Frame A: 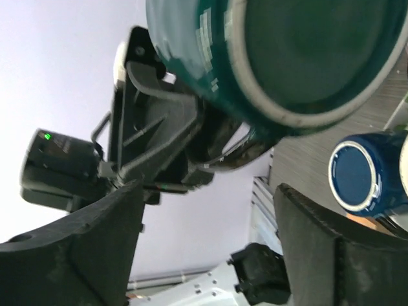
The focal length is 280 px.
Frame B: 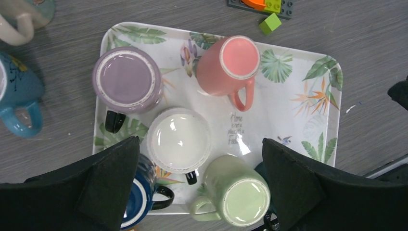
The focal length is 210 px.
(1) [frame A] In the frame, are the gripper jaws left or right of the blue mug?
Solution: left
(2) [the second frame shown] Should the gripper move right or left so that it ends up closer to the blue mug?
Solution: left
